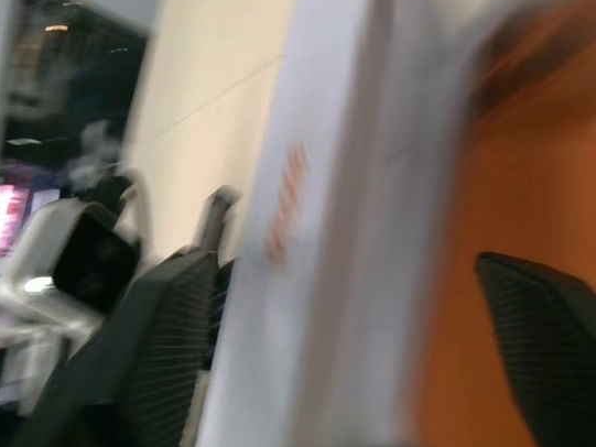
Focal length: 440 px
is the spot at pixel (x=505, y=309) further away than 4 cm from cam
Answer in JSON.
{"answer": true}
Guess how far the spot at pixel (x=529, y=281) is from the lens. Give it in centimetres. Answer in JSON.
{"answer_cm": 7.7}
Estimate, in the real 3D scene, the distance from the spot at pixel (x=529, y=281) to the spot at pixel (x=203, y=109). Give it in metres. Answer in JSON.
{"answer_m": 0.416}
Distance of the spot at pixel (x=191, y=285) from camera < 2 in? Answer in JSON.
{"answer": false}
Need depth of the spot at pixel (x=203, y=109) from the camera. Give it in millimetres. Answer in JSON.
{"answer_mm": 448}
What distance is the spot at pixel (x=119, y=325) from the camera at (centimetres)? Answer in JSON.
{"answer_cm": 6.6}
